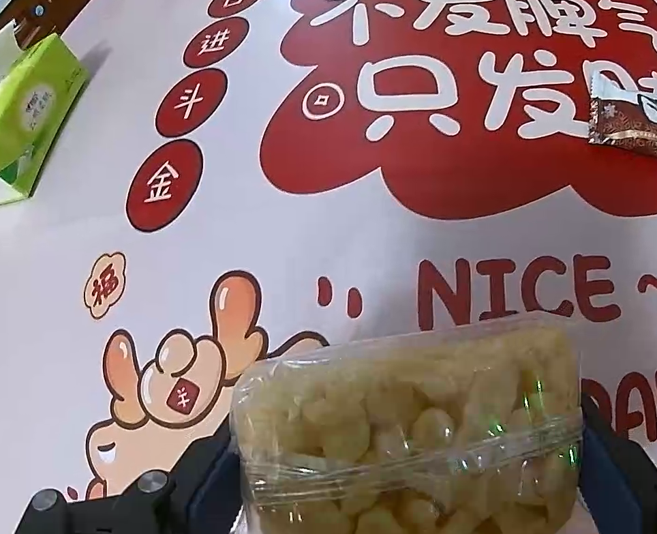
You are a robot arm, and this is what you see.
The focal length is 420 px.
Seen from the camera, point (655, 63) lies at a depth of 19.6 centimetres.
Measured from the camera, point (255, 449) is 8.9 centimetres away.
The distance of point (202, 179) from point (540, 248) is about 18.0 centimetres.
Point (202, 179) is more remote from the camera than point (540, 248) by 5.8 centimetres.
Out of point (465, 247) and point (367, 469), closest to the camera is point (367, 469).
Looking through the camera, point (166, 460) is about 17.2 centimetres away.
